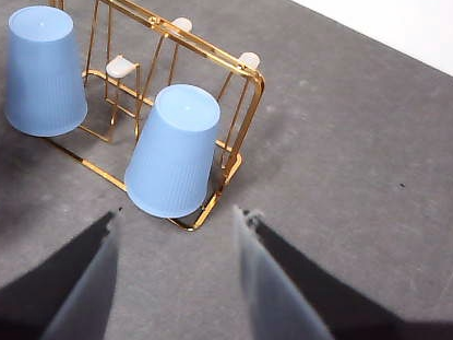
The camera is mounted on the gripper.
the blue ribbed cup at <45, 96> size along longest axis:
12 centimetres.
object width the blue ribbed cup at <45, 96>:
6 centimetres.
depth reading for the blue ribbed cup at <45, 96>:
44 centimetres.
